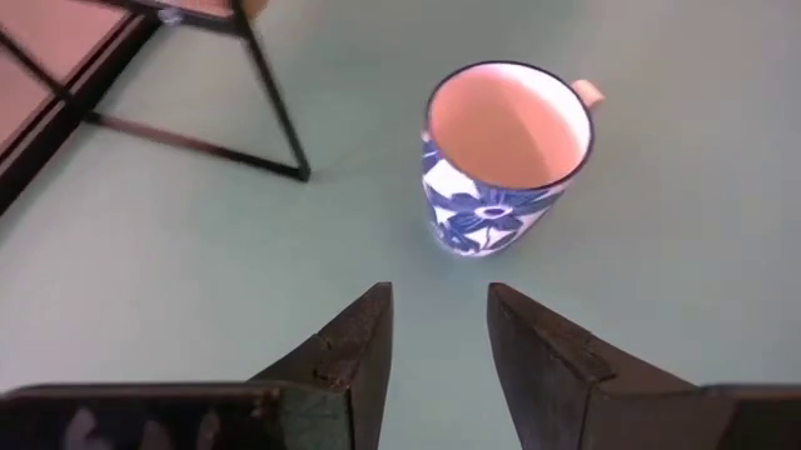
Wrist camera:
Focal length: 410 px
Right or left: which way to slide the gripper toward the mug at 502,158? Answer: right
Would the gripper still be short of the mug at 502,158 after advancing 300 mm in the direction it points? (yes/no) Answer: no
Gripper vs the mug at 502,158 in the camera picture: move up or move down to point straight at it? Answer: up
